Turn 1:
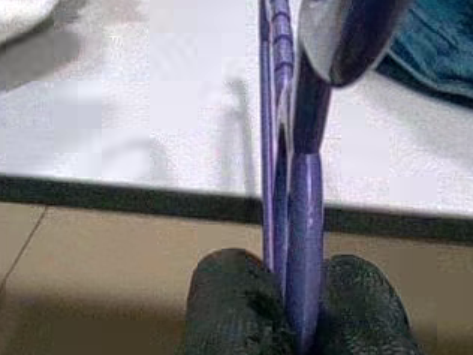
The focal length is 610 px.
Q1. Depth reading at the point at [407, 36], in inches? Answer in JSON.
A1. {"result_in": 12.5}

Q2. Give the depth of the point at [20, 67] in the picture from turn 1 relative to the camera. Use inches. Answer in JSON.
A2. {"result_in": 12.8}

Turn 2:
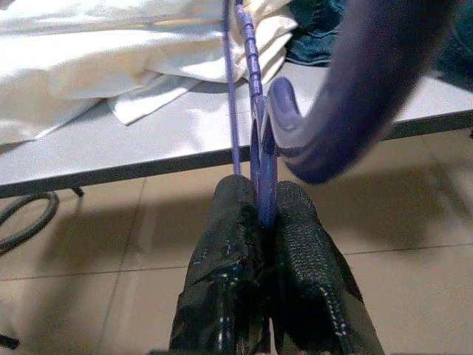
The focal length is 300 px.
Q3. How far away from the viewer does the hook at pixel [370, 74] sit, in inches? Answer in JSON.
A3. {"result_in": 1.8}

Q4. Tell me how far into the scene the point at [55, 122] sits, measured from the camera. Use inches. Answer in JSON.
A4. {"result_in": 11.1}

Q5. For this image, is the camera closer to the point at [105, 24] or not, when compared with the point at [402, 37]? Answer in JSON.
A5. {"result": false}

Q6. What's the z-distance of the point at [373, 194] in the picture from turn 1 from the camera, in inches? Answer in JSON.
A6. {"result_in": 9.7}

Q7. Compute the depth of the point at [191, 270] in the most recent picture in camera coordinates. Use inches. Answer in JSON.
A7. {"result_in": 2.4}

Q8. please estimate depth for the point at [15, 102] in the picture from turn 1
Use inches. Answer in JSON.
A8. {"result_in": 11.7}

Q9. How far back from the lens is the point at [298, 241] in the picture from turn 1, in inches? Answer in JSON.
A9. {"result_in": 3.1}

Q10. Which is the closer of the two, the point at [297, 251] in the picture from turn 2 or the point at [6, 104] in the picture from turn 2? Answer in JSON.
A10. {"result": "point at [297, 251] in the picture from turn 2"}

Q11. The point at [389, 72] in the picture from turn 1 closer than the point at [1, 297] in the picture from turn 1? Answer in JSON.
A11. {"result": true}

